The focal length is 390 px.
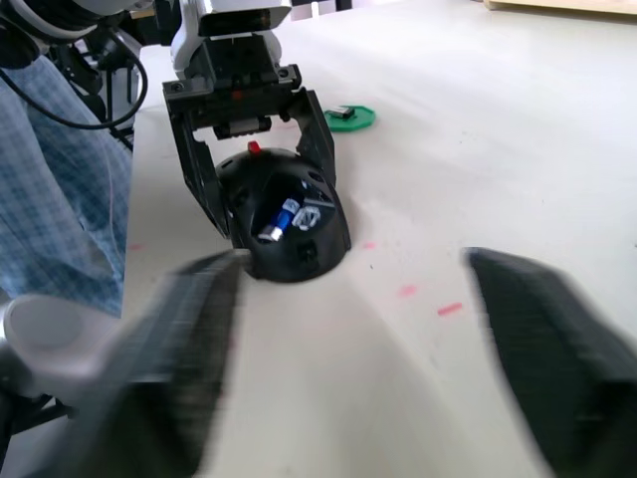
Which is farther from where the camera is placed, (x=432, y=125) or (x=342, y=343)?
(x=432, y=125)

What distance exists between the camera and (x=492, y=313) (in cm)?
9.0

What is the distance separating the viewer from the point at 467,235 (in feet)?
0.616

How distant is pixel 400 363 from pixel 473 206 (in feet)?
0.347

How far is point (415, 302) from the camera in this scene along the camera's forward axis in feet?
0.520

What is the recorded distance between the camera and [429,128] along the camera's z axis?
287 mm

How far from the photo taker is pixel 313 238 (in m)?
0.182

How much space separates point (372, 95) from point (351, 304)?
25.6 centimetres

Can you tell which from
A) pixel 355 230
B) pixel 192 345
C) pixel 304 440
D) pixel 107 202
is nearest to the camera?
pixel 192 345

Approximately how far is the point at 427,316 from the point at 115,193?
0.917 metres

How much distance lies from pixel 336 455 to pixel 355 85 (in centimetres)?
35.0

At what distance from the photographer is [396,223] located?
0.664 feet

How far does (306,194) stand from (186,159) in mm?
67

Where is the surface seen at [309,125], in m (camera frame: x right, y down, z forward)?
(-0.007, -0.065, 0.230)

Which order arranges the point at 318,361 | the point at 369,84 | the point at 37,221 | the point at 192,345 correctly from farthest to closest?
1. the point at 37,221
2. the point at 369,84
3. the point at 318,361
4. the point at 192,345

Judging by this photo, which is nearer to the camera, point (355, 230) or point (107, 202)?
point (355, 230)

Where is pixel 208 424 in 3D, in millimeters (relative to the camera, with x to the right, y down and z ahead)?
(-21, 35, 72)

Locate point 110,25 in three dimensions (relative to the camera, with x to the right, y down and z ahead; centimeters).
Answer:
(-16.8, -16.8, 30.7)

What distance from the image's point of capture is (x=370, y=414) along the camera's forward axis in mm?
122

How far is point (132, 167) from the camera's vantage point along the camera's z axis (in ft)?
0.943

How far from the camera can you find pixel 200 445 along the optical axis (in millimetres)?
70

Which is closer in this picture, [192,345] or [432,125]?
[192,345]

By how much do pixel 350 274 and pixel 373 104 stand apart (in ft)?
0.702
